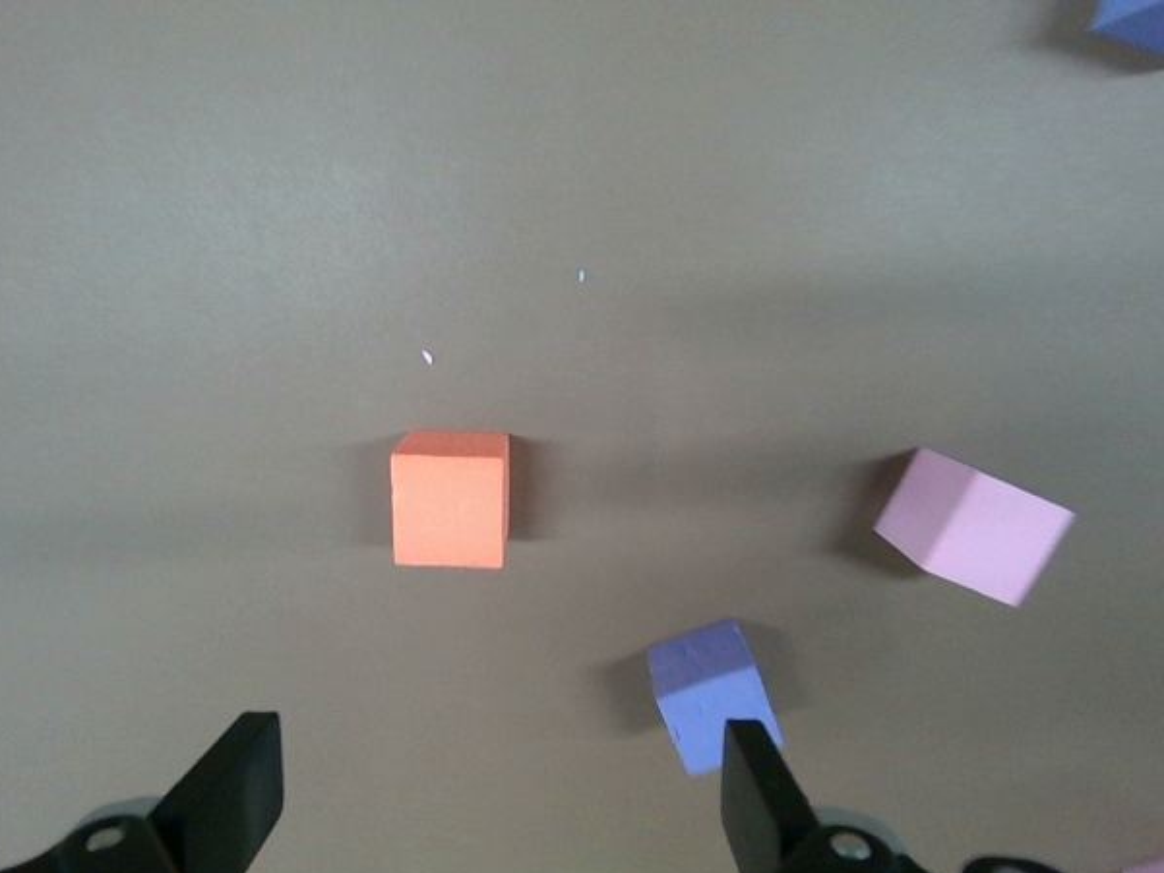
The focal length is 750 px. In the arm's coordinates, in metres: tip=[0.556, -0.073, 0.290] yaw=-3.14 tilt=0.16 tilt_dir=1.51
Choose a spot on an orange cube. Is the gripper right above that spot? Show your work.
Orange cube: at (452, 500)
Spot straight below the gripper: (537, 456)
Error right in the picture ≈ -0.044 m
Error up in the picture ≈ -0.010 m
Picture right, in the arm's axes = (cos(yaw), sin(yaw)) = (cos(-3.14), sin(-3.14)) = (-1.000, -0.002)
Picture up, in the arm's axes = (-sin(yaw), cos(yaw)) = (0.002, -1.000)
Move = error right × picture right + error up × picture up = -0.044 × (-1.000, -0.002) + (-0.010) × (0.002, -1.000) = (0.044, 0.010) m
New position = tip + move = (0.556, -0.073) + (0.044, 0.010) = (0.600, -0.063) m
Distance to move = √(0.044² + 0.010²) = 0.045 m
Lined up (within 0.02 m)? 0.045 ≥ 0.02, so no
